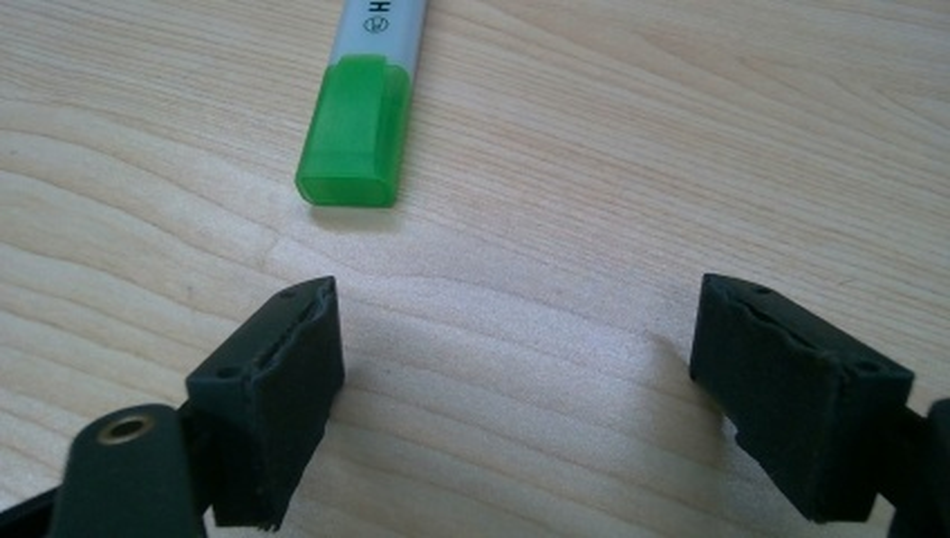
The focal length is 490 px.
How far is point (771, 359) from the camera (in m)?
0.070
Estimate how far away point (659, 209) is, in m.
0.129
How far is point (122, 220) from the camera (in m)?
0.126
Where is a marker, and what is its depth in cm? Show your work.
Position in the image: (364, 124)
Edges: (319, 93), (408, 109)
Span in pixels = √((408 − 319)² + (109 − 93)²) = 90 px
Actual span ≈ 2.3 cm
Depth = focal length × actual span / span in pixels = 490 × 2.3 / 90 = 12.5 cm
